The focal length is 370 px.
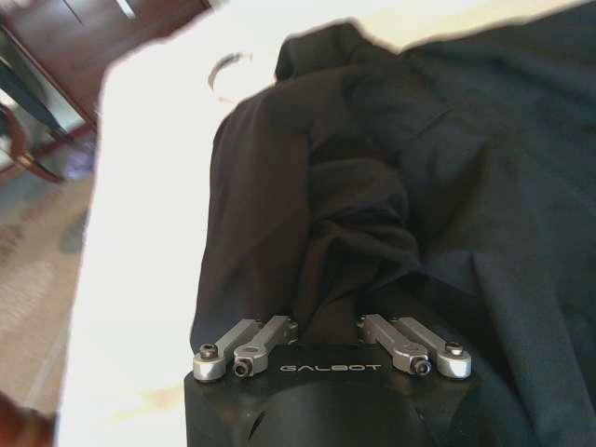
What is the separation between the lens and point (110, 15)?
225.5cm

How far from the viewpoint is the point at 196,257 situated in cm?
40.2

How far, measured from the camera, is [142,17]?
7.617 feet

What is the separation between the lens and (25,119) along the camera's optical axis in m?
2.193

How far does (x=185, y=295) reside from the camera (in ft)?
1.222

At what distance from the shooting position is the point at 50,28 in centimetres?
219.3

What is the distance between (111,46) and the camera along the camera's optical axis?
92.50 inches

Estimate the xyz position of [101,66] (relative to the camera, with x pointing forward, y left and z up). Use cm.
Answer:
(239.2, 130.3, 106.3)

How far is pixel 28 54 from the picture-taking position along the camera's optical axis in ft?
7.284

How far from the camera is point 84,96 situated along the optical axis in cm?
246.2
